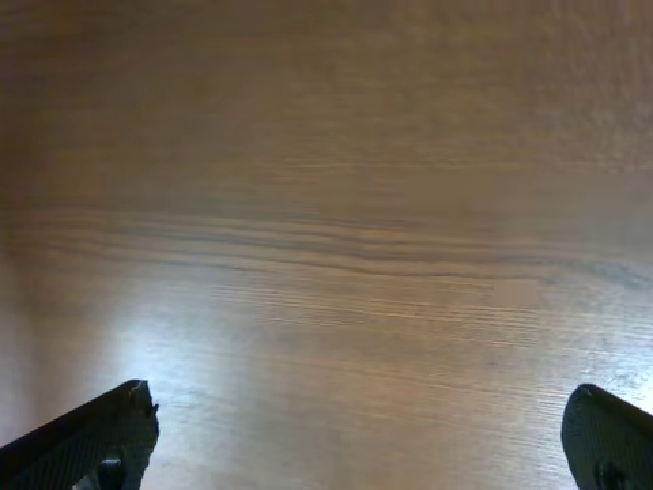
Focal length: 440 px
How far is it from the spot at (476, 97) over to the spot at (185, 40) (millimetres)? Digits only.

193

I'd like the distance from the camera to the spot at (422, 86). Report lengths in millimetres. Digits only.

249

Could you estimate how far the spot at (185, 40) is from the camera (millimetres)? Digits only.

297

